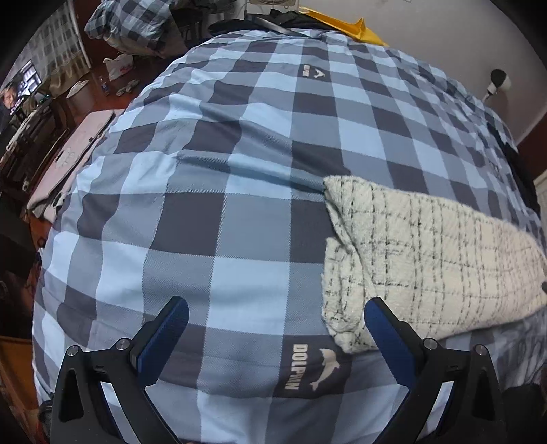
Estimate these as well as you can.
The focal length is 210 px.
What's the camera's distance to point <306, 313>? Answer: ~8.0in
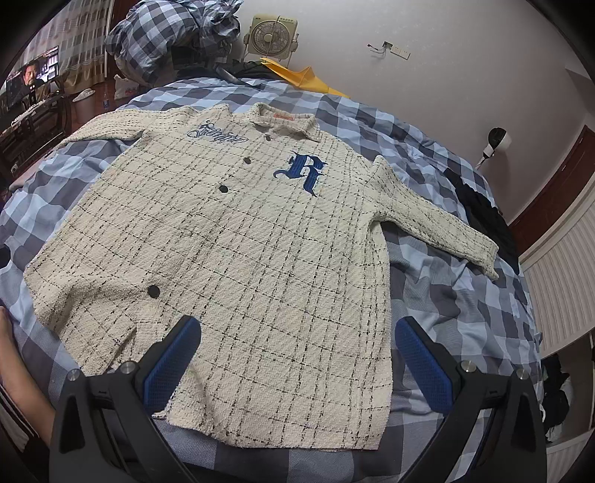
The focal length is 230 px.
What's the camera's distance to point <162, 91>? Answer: ~24.4in
